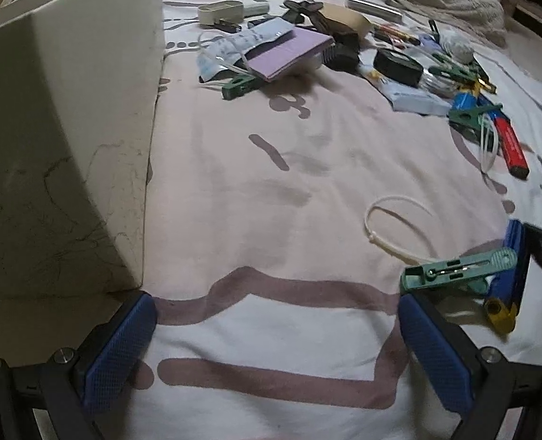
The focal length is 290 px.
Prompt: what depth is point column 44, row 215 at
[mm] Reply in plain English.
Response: The distance between the lens and point column 44, row 215 is 70 mm.

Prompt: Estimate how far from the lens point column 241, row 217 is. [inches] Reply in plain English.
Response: In camera coordinates, point column 241, row 217 has a depth of 5.5 in.

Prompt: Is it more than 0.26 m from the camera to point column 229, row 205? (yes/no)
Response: no

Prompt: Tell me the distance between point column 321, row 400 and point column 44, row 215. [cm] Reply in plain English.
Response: The distance from point column 321, row 400 to point column 44, row 215 is 11.2 cm.

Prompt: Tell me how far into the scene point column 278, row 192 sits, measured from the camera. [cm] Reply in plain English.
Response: From the viewpoint of this photo, point column 278, row 192 is 14.8 cm away.

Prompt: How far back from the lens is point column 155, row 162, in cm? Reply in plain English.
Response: From where the picture was taken, point column 155, row 162 is about 16.9 cm away.

